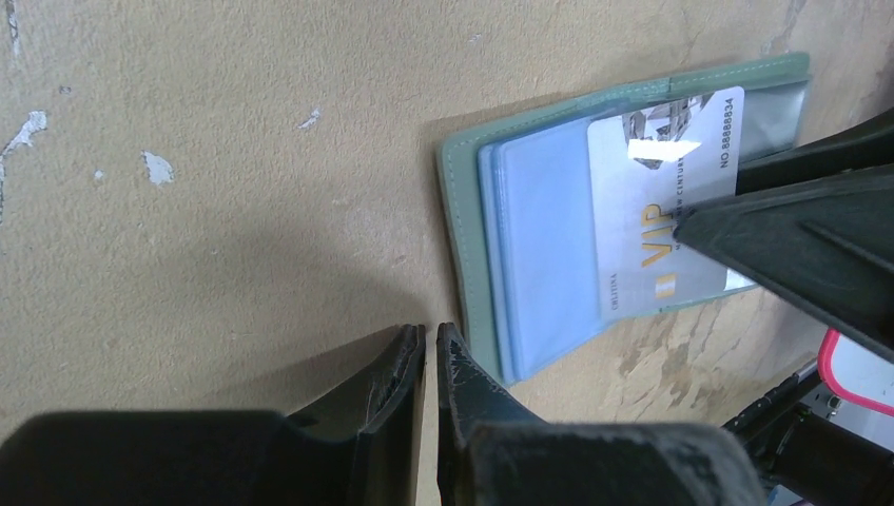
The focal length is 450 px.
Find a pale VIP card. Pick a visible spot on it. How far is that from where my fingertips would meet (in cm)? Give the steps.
Where the fingertips would meet: at (430, 334), depth: about 14.8 cm
Pale VIP card: at (665, 147), depth: about 15.7 cm
Ahead = object depth - fingertip depth = 15.7 - 14.8 = 0.9 cm
Right of the fingertips: about 8.2 cm
Down from the fingertips: about -6.3 cm
Distance = sqrt(ahead^2 + right^2 + down^2) = sqrt(0.9^2 + 8.2^2 + (-6.3)^2) = 10.4 cm
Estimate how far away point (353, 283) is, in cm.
13.5
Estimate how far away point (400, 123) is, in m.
0.129
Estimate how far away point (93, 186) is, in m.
0.096
